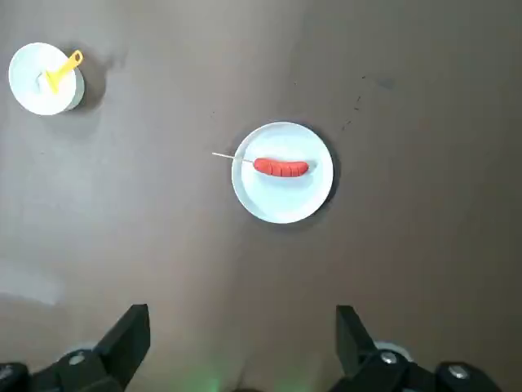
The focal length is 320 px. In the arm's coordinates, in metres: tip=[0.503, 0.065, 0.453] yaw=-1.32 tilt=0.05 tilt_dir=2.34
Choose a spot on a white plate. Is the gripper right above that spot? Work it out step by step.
White plate: at (276, 199)
Spot straight below the gripper: (269, 192)
Gap right in the picture: about 0.012 m
Gap up in the picture: about -0.013 m
Picture right, in the arm's axes = (cos(yaw), sin(yaw)) = (cos(-1.32), sin(-1.32)) = (0.248, -0.969)
Picture up, in the arm's axes = (-sin(yaw), cos(yaw)) = (0.969, 0.248)
Move = gap right * picture right + gap up * picture up = 0.012 * (0.248, -0.969) + (-0.013) * (0.969, 0.248) = (-0.010, -0.015) m
Goal = tip + move = (0.503, 0.065) + (-0.010, -0.015) = (0.493, 0.050) m
Distance to move = sqrt((-0.010)^2 + (-0.015)^2) = 0.018 m
Lined up (within 0.02 m)? 0.018 < 0.02, so yes
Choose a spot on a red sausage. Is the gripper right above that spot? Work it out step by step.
Red sausage: at (269, 167)
Spot straight below the gripper: (269, 192)
Gap right in the picture: about 0.001 m
Gap up in the picture: about 0.049 m
Picture right, in the arm's axes = (cos(yaw), sin(yaw)) = (cos(-1.32), sin(-1.32)) = (0.248, -0.969)
Picture up, in the arm's axes = (-sin(yaw), cos(yaw)) = (0.969, 0.248)
Move = gap right * picture right + gap up * picture up = 0.001 * (0.248, -0.969) + 0.049 * (0.969, 0.248) = (0.048, 0.011) m
Goal = tip + move = (0.503, 0.065) + (0.048, 0.011) = (0.551, 0.076) m
Distance to move = sqrt(0.048^2 + 0.011^2) = 0.049 m
Lined up (within 0.02 m)? 0.049 >= 0.02, so no
